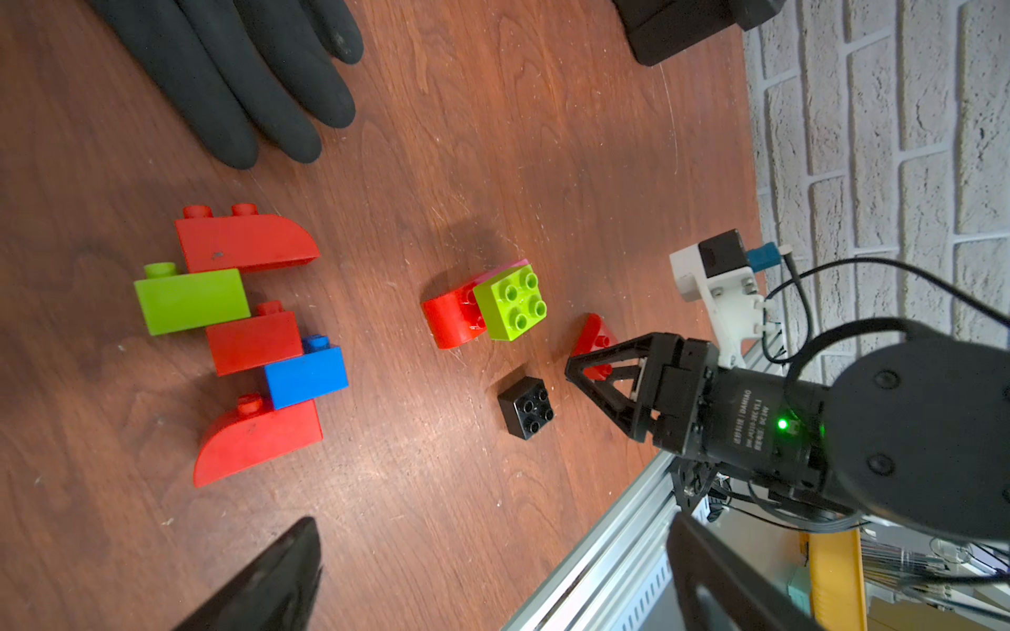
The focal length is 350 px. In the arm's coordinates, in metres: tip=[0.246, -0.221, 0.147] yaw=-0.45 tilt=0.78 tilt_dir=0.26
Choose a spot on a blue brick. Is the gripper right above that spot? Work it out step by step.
Blue brick: pixel (303, 377)
Going straight down, the gripper lands at: (357, 418)
Gap right in the picture ≈ -0.033 m
Gap up in the picture ≈ 0.029 m
Picture right, in the arm's axes = (cos(yaw), sin(yaw)) = (cos(-0.45), sin(-0.45)) = (0.900, -0.435)
Picture up, in the arm's axes = (-sin(yaw), cos(yaw)) = (0.435, 0.900)
Move = gap right * picture right + gap up * picture up = -0.033 * (0.900, -0.435) + 0.029 * (0.435, 0.900) = (-0.017, 0.040) m
Target = tip + move = (0.246, -0.221) + (-0.017, 0.040) = (0.229, -0.181) m
Length of the move = sqrt((-0.017)^2 + 0.040^2) = 0.043 m
Lined up (within 0.02 m)? 0.043 >= 0.02, so no
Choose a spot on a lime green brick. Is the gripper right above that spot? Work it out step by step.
Lime green brick: pixel (184, 301)
Going straight down, the gripper lands at: (357, 418)
Gap right in the picture ≈ -0.072 m
Gap up in the picture ≈ 0.060 m
Picture right, in the arm's axes = (cos(yaw), sin(yaw)) = (cos(-0.45), sin(-0.45)) = (0.900, -0.435)
Picture up, in the arm's axes = (-sin(yaw), cos(yaw)) = (0.435, 0.900)
Move = gap right * picture right + gap up * picture up = -0.072 * (0.900, -0.435) + 0.060 * (0.435, 0.900) = (-0.039, 0.085) m
Target = tip + move = (0.246, -0.221) + (-0.039, 0.085) = (0.207, -0.136) m
Length of the move = sqrt((-0.039)^2 + 0.085^2) = 0.094 m
Lined up (within 0.02 m)? 0.094 >= 0.02, so no
